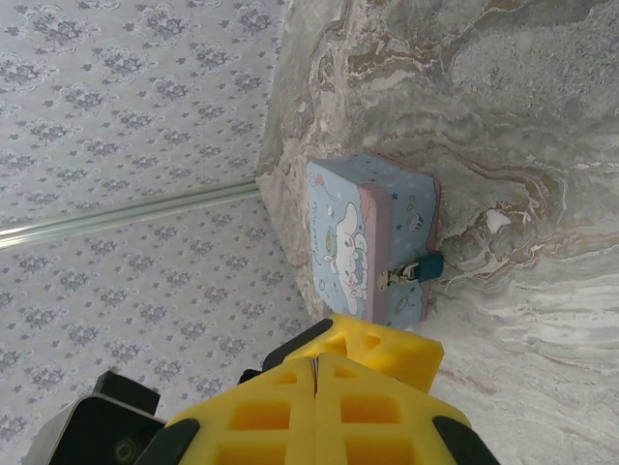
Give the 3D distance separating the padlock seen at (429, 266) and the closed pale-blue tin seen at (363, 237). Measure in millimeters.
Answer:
roughly 74 millimeters
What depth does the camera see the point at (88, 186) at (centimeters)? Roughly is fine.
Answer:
75 centimeters, roughly.
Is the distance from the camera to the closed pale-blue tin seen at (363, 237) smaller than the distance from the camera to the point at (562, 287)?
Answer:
no
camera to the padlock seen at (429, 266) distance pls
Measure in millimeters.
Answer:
362 millimeters.
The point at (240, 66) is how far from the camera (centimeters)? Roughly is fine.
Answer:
That's 63 centimeters.
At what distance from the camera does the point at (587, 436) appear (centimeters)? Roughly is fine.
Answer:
It's roughly 27 centimeters from the lens.
